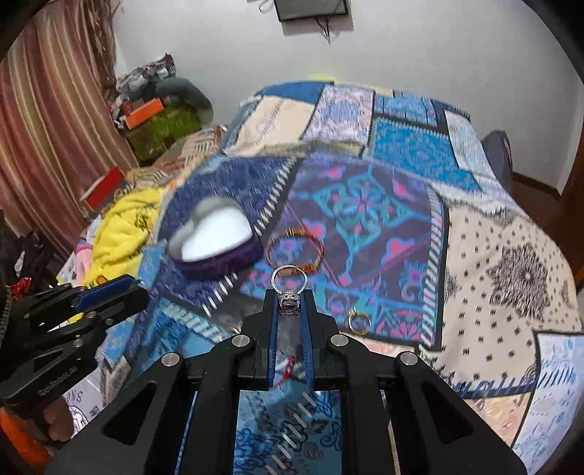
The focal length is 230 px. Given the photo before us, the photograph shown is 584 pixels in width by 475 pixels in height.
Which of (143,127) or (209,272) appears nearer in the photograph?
(209,272)

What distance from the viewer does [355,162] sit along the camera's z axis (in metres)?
0.293

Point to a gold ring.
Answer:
(358, 321)

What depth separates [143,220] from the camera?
1.488ft

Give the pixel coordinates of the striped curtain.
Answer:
(47, 128)

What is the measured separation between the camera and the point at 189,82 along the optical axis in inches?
47.37

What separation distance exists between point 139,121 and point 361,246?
1.600 meters

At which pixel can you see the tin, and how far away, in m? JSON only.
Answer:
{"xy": [215, 237], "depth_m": 0.236}

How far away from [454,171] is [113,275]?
76.9cm

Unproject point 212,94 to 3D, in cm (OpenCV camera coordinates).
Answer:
(-54.6, -110.3, 136.9)

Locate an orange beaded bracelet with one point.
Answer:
(294, 249)

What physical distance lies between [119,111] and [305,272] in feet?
6.345

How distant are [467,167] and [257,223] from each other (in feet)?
1.642

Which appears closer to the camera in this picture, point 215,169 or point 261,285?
point 261,285

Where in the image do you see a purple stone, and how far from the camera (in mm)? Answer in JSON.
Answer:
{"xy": [289, 304], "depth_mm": 118}

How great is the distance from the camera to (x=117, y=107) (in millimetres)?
1193

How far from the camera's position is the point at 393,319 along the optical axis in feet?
0.576

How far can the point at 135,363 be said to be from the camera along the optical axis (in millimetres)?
183

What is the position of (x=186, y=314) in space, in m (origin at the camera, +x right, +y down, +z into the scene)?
(-0.097, 0.071, 0.199)

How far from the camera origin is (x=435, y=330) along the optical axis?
6.30 inches

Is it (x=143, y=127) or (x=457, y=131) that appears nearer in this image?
(x=457, y=131)

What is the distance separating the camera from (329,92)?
1.962 ft

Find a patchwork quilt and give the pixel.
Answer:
[511,255]
